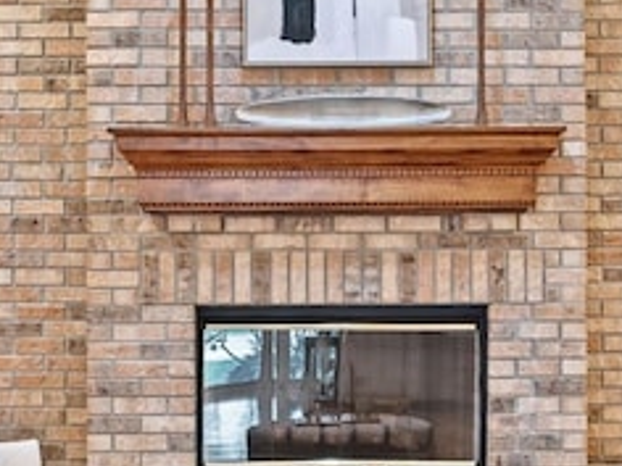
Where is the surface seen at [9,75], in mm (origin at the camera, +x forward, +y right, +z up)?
(5359, -1190, 626)

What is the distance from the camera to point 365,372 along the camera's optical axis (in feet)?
16.5

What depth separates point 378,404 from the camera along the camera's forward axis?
16.4 feet

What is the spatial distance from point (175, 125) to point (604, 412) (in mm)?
2027

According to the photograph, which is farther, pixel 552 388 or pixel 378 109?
pixel 552 388

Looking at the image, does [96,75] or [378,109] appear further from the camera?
[96,75]

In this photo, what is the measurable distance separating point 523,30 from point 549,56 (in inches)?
5.5

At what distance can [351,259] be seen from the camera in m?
4.98

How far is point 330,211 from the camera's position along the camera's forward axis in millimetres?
4963

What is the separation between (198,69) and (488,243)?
4.13 ft

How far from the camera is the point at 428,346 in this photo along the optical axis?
5.01 m

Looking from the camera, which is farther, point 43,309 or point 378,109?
point 43,309

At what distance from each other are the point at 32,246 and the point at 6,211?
170 millimetres

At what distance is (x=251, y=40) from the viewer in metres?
4.96

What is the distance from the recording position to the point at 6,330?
535 cm

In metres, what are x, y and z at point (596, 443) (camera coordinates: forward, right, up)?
(5.29, 1.14, -0.84)

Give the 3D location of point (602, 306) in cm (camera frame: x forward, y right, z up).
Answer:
(529, 116, -29)

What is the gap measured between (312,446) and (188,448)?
456 mm

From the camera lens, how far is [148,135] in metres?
4.72

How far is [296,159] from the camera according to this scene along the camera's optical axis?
188 inches

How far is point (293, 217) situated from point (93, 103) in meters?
0.86
